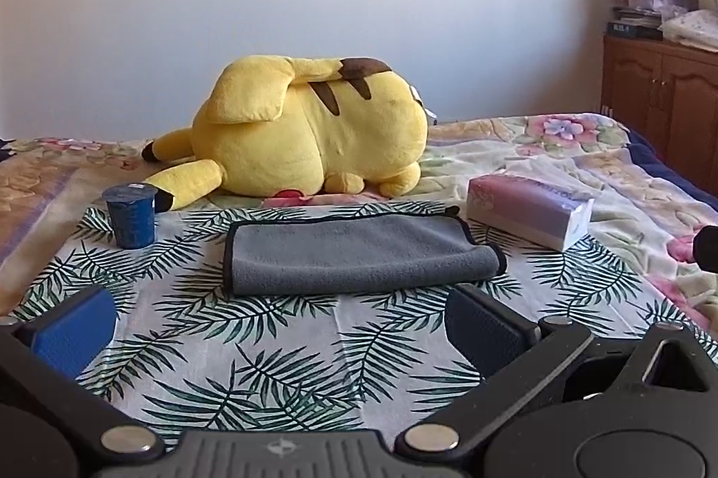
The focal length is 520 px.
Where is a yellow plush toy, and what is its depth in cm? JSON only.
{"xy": [307, 134], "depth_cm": 80.1}
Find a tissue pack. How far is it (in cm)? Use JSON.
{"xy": [531, 210], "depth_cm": 58.0}
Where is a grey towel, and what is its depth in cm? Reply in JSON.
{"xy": [359, 255], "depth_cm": 55.8}
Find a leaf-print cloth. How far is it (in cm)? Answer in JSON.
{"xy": [252, 355], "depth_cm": 40.8}
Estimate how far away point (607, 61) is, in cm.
175.9
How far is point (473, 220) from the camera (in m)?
0.657
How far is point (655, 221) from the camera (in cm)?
65.2
